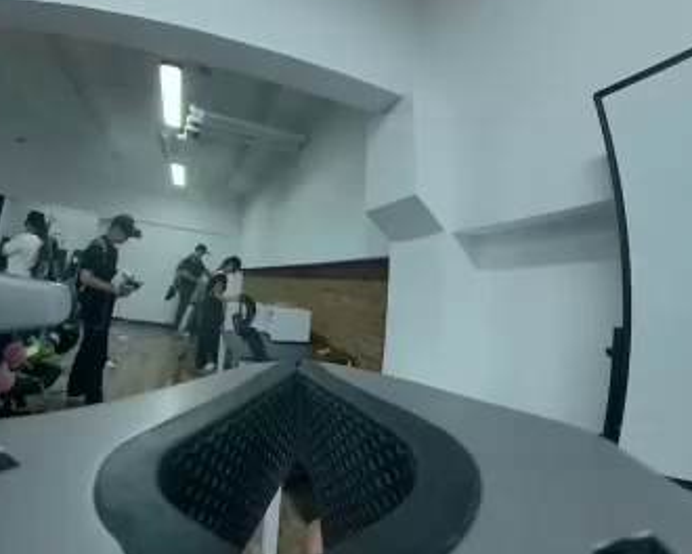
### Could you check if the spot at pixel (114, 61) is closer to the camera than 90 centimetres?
No

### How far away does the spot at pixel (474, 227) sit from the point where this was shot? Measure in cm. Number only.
119.3

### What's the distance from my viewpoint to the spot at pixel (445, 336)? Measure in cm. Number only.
127.4

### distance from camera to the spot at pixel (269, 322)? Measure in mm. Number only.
2646

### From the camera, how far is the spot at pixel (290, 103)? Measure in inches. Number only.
113.2

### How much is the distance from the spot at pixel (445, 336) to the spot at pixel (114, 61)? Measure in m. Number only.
3.907

